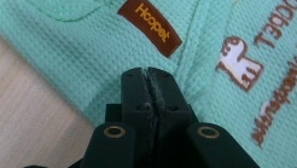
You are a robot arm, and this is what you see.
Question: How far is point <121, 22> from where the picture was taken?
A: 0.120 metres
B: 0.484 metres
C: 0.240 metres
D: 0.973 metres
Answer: A: 0.120 metres

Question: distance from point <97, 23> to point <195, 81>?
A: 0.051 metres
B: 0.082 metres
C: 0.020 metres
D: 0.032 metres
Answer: A: 0.051 metres

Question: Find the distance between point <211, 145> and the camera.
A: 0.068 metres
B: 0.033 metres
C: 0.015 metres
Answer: A: 0.068 metres

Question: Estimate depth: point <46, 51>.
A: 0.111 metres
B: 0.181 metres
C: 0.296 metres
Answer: A: 0.111 metres

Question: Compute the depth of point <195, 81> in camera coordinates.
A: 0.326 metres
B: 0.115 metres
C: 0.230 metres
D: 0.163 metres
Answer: B: 0.115 metres

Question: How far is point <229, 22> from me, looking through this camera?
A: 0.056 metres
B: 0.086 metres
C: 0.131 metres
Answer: C: 0.131 metres

